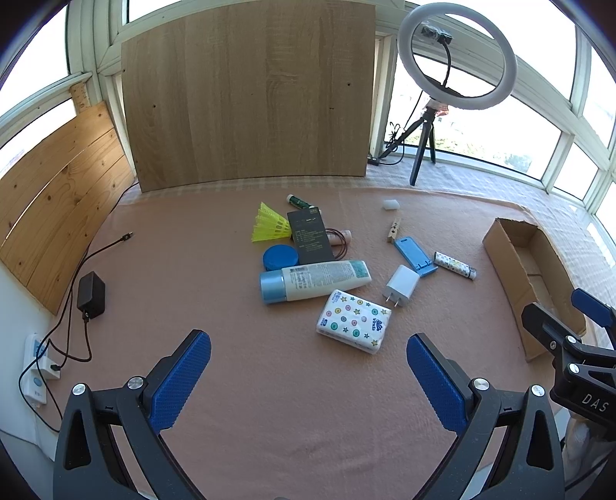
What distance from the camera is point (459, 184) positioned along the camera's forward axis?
52.2 centimetres

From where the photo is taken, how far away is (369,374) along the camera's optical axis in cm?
24.0

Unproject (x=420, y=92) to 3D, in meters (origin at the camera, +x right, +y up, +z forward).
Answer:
(0.283, 0.434, 0.438)

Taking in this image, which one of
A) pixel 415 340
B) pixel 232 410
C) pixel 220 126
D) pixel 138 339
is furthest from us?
pixel 220 126

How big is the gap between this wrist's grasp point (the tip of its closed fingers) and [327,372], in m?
0.144

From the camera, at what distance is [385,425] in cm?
20.1

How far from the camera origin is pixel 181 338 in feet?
0.850

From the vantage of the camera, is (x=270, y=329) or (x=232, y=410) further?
(x=270, y=329)

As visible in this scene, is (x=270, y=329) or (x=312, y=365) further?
(x=270, y=329)

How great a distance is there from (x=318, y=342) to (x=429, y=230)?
287 millimetres

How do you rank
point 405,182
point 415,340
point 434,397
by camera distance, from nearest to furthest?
1. point 434,397
2. point 415,340
3. point 405,182

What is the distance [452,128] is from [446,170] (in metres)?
0.161

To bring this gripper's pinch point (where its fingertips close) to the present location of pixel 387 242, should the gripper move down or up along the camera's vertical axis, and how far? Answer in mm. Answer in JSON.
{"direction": "up", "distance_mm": 66}

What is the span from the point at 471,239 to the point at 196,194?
0.574 metres

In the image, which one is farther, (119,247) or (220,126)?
(220,126)

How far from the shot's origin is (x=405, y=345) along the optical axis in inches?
10.27

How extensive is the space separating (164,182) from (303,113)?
354 millimetres

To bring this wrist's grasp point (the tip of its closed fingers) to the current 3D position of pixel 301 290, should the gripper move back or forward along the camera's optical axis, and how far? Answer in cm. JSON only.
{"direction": "forward", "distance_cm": 15.3}

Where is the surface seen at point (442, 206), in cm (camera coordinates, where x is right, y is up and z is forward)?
(28.6, 12.1, 44.3)

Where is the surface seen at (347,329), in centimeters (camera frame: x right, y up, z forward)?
(4.1, -7.3, 24.7)

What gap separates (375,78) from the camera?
0.410 m

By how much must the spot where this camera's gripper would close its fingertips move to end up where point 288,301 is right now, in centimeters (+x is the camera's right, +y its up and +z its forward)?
(-2.7, -1.5, 16.9)

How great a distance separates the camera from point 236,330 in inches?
10.68

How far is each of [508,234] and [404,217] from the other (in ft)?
0.764

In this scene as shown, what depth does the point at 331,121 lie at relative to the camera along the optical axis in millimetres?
416

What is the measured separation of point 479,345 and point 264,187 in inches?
18.65

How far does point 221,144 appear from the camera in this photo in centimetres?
42.9
